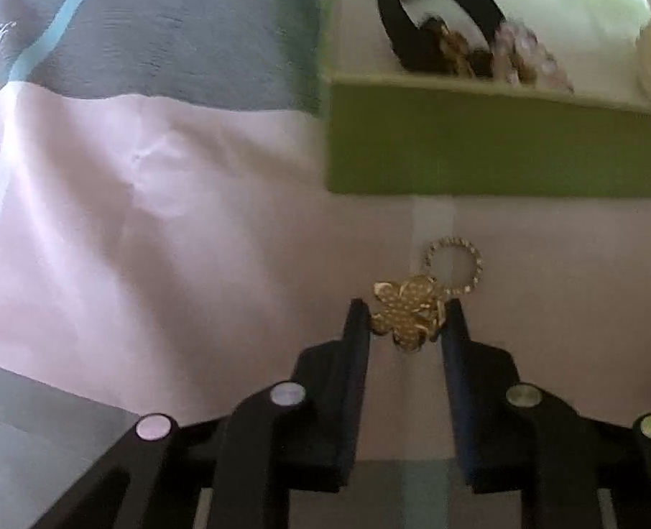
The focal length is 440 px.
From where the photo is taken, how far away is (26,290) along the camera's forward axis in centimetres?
15.8

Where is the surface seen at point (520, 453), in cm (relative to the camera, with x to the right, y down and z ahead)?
(3.2, 3.5, 6.7)

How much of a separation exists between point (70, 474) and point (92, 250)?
0.092 metres

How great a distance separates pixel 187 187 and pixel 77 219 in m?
0.051

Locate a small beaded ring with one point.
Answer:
(453, 264)

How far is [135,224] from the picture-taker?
0.162 meters

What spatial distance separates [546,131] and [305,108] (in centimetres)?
9.8

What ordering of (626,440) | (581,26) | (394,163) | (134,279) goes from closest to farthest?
(626,440)
(394,163)
(134,279)
(581,26)

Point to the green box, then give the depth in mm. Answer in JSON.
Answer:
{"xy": [547, 167], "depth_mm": 133}

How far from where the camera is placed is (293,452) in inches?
2.92

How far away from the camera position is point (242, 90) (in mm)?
174

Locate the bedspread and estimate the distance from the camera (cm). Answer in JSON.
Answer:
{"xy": [116, 203], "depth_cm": 16.4}

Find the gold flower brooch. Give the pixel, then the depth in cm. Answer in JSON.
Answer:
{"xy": [408, 315], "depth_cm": 11.8}

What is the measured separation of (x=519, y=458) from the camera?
6.7 centimetres

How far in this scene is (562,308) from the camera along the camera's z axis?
15.1cm

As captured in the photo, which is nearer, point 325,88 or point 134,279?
point 325,88

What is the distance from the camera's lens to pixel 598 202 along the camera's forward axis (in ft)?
0.522

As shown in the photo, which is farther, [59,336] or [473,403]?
[59,336]

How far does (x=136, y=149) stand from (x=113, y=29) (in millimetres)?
79

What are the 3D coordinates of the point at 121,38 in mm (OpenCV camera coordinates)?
(-108, -106, 184)

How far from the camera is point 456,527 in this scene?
13.5cm
